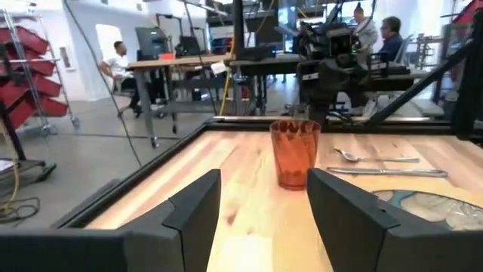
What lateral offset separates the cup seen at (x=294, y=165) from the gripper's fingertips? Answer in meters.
Right by 0.079 meters.

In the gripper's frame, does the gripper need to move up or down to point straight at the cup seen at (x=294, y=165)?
Down.

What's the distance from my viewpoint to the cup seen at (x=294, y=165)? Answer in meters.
About 0.435 meters.

